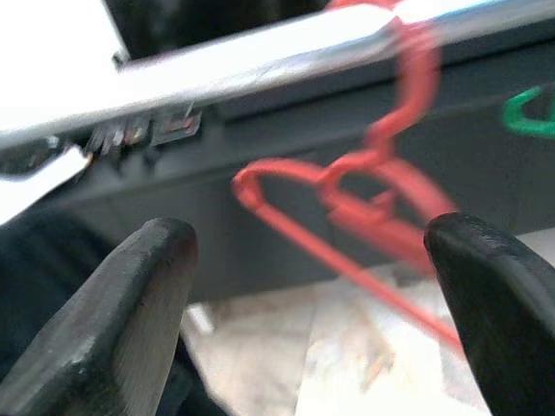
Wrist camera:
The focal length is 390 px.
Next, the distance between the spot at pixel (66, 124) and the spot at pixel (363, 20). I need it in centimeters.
Around 11.8 cm.

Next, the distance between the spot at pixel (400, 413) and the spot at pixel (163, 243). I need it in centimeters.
Around 87.2 cm.

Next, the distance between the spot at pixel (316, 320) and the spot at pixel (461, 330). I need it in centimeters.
Around 97.1 cm.

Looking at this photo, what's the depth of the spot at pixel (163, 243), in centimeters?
Around 8.1 cm.

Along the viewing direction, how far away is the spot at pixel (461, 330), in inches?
Around 3.2 in.

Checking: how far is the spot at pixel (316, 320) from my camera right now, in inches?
Around 39.9 in.

